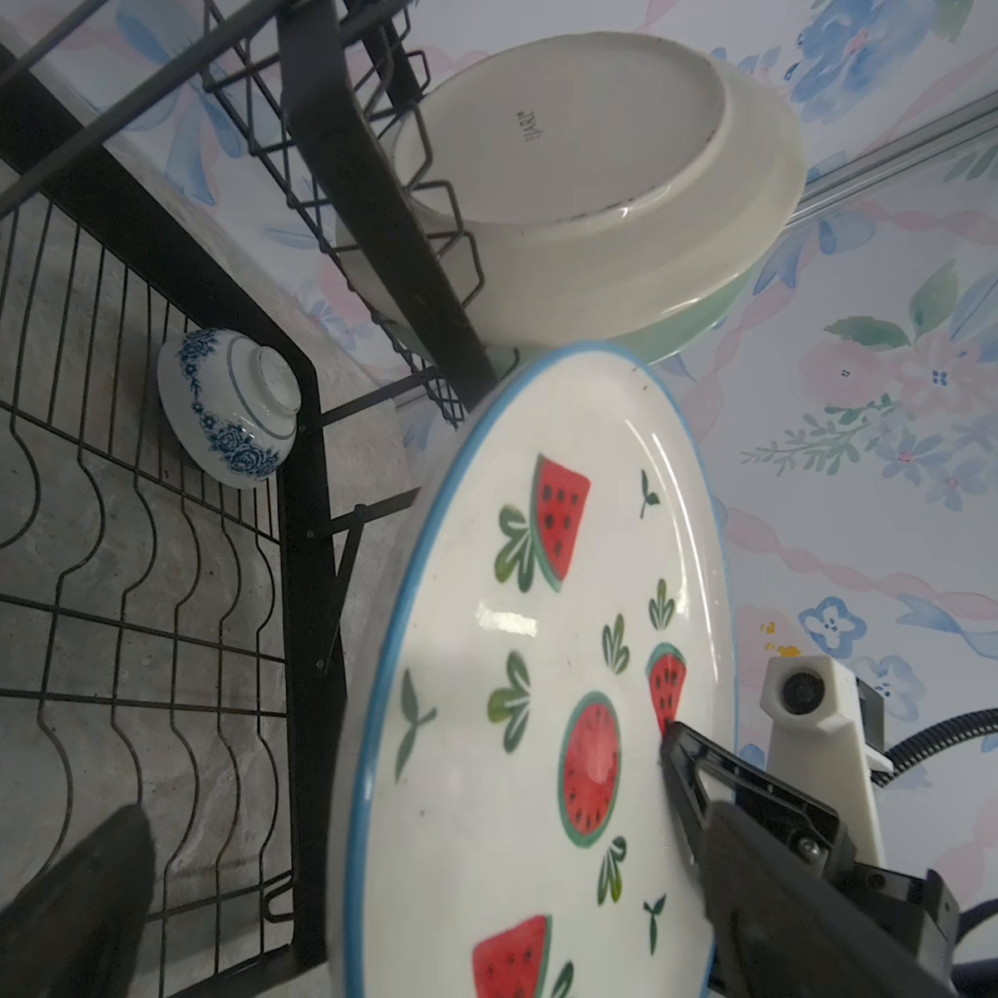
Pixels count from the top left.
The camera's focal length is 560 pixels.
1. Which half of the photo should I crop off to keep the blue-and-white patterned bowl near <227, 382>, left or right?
Right.
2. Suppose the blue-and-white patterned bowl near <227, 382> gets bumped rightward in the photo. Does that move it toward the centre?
Yes.
